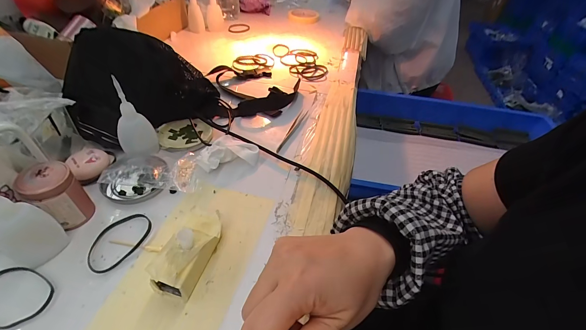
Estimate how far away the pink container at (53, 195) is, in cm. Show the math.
Opposite edges: (22, 170), (91, 218)
True span parallel to the image plane ≈ 8.9 cm
Span in pixels = √((91 − 22)² + (218 − 170)²) = 84 px
Focal length ≈ 280 px
Distance from the camera = focal length × true span ÷ span in pixels = 280 × 8.9 ÷ 84 = 29.7 cm
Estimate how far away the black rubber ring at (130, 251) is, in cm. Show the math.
Opposite edges: (88, 267), (147, 216)
True span parallel to the image plane ≈ 8.4 cm
Span in pixels = √((147 − 88)² + (267 − 216)²) = 78 px
Distance from the camera = focal length × true span ÷ span in pixels = 280 × 8.4 ÷ 78 = 30.2 cm
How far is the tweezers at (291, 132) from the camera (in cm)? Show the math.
Opposite edges: (308, 109), (276, 152)
True span parallel to the image plane ≈ 8.7 cm
Span in pixels = √((308 − 276)² + (152 − 109)²) = 54 px
Distance from the camera = focal length × true span ÷ span in pixels = 280 × 8.7 ÷ 54 = 45.1 cm
